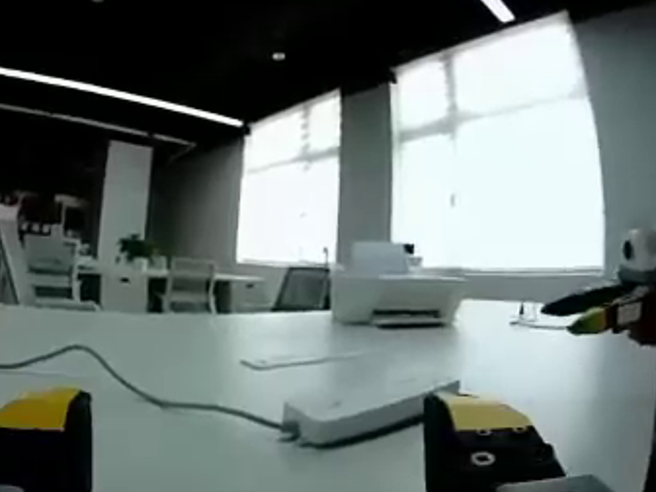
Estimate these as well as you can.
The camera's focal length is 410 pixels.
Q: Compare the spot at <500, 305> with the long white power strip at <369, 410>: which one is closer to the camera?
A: The long white power strip at <369, 410>.
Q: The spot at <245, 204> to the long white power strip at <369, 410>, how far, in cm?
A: 483.7 cm.
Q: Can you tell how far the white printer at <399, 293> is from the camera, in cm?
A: 128.0 cm.
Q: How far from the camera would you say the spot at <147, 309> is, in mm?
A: 3198 mm.
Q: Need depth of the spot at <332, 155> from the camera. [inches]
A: 159.9 in.
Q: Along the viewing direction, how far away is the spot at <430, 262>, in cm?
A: 319.6 cm.
